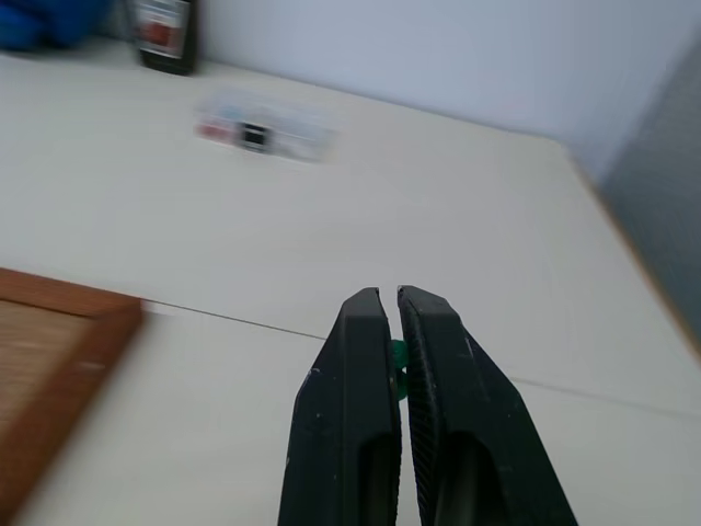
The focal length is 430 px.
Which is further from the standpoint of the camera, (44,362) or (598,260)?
(598,260)

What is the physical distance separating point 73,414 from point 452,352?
175 mm

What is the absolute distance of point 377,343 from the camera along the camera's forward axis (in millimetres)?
72

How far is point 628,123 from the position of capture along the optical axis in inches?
24.10

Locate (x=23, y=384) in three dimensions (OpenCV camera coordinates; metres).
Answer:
(-0.126, 0.048, 0.169)

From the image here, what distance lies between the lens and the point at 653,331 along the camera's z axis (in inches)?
12.52

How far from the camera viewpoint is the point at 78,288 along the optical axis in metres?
0.21

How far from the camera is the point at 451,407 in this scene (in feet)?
0.20

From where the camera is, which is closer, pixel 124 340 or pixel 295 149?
pixel 124 340

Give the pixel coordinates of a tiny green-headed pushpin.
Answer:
(397, 355)

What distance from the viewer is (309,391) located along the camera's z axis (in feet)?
0.21

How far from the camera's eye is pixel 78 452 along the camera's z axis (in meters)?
0.18

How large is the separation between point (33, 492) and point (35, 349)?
0.06m

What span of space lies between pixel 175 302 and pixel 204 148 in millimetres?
194

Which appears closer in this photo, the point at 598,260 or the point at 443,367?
the point at 443,367

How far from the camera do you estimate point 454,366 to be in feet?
0.22

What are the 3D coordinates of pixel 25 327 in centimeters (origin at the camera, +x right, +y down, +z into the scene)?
(-14.1, 2.9, 18.9)

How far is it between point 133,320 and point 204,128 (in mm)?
255
